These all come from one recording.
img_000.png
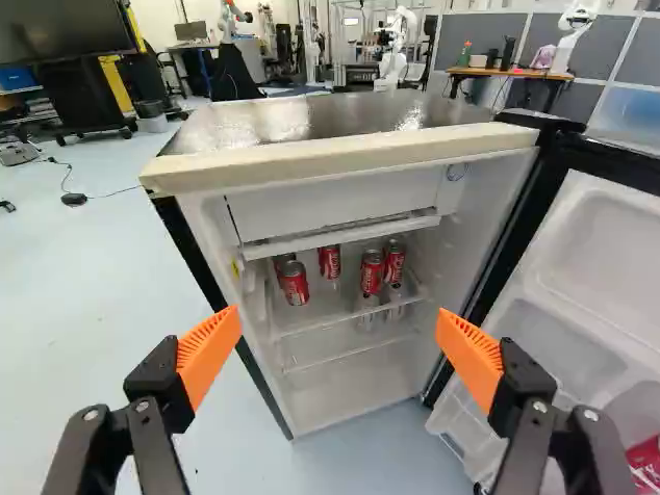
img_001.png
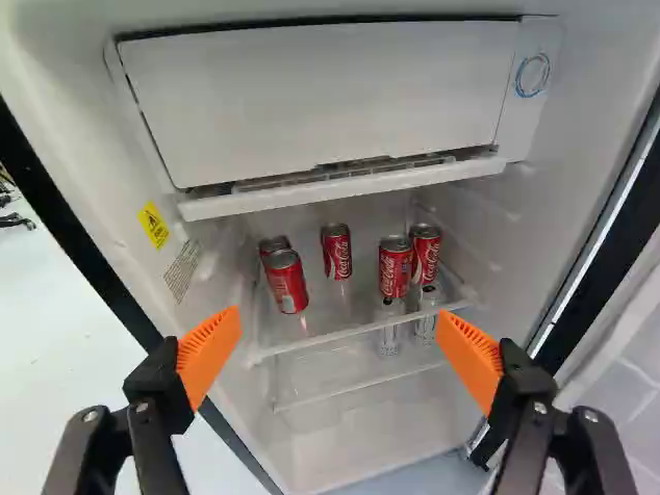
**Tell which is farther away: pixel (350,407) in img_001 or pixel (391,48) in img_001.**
Pixel (350,407) in img_001

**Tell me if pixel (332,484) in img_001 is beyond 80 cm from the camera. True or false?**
False

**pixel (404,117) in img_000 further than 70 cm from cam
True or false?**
False

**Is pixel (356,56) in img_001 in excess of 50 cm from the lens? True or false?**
False

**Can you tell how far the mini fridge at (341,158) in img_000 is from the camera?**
26 cm

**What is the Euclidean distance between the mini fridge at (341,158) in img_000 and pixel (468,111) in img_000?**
28 cm

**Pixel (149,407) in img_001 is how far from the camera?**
10 cm

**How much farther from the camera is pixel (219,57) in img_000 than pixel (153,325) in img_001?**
445 cm

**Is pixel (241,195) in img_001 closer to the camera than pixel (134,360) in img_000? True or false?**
True

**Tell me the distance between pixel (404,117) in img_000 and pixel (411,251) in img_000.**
36 cm

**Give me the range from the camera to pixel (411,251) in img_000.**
64 cm

